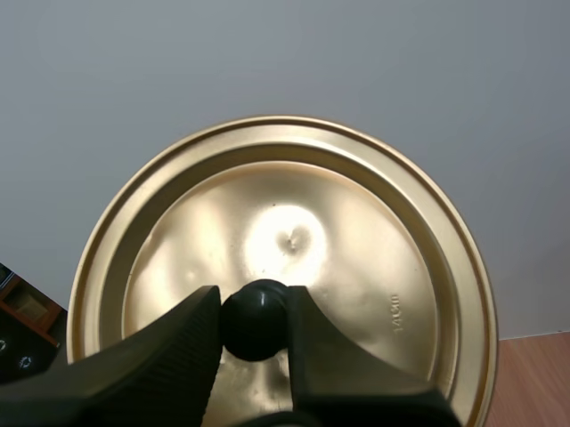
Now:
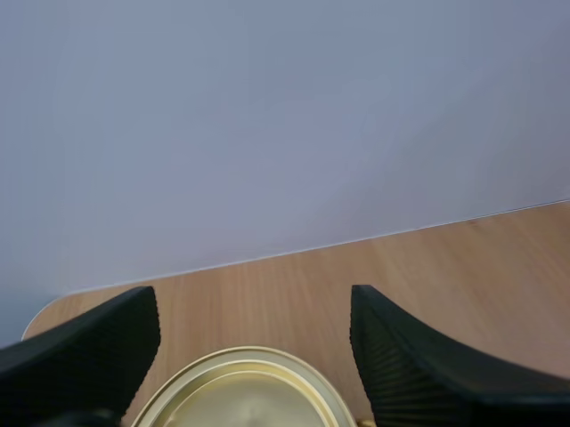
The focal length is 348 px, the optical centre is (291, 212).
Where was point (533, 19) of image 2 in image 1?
[530, 221]
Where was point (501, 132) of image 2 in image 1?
[546, 280]
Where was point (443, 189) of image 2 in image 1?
[514, 322]
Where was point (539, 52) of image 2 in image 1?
[547, 235]
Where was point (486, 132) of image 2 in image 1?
[532, 282]
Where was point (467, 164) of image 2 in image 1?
[526, 303]
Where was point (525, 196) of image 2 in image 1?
out of view
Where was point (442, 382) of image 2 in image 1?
on the gripper
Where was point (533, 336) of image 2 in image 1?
out of view
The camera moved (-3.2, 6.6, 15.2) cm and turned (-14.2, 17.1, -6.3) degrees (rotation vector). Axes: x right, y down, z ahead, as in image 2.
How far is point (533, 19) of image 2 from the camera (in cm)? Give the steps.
In image 1: (530, 221)
Lens distortion: small
Corrected for the turn = (530, 221) rotated by (14.2, -17.1, 6.3) degrees = (404, 156)
Shift in y = 156 − 19 = 137 px
Pixels from centre = 156 − 212 = -56 px
Depth = (focal length × move down − pixels from centre × move ahead) / shift = (348 × 6.6 − (-56) × 15.2) / 137 = (2296.8 − (-851.2)) / 137 = 3148 / 137 = 23.0 cm
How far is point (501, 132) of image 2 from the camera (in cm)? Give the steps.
In image 1: (546, 280)
Lens distortion: small
Corrected for the turn = (546, 280) rotated by (14.2, -17.1, 6.3) degrees = (405, 207)
Shift in x = 405 − 501 = -96 px
Pixels from centre = 405 − 291 = 114 px
Depth = (focal length × move right − pixels from centre × move ahead) / shift = (348 × (-3.2) − 114 × 15.2) / (-96) = (-1113.6 − 1732.8) / (-96) = -2846.4 / (-96) = 29.7 cm
